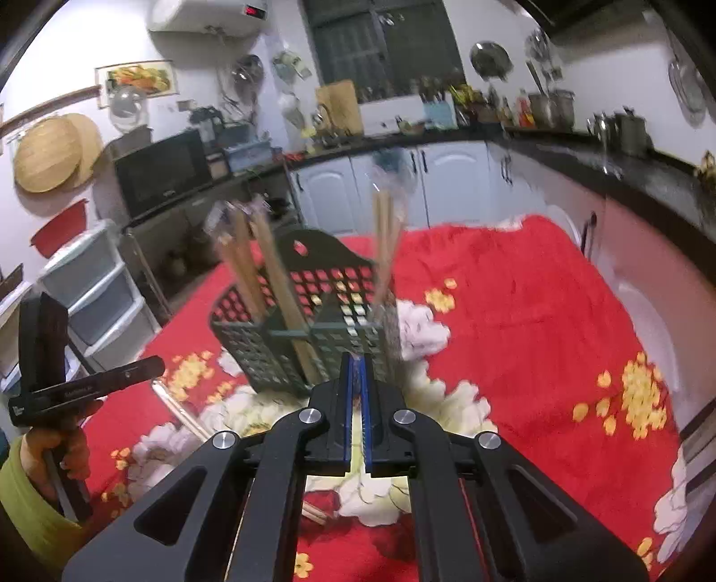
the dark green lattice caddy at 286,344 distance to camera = 0.243 metres
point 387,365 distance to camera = 0.223 metres
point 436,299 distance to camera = 0.358 metres
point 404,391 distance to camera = 0.257 metres
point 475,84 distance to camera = 1.404 metres
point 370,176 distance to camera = 1.545 metres
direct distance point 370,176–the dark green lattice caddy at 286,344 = 1.511 metres
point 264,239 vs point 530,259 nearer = point 264,239
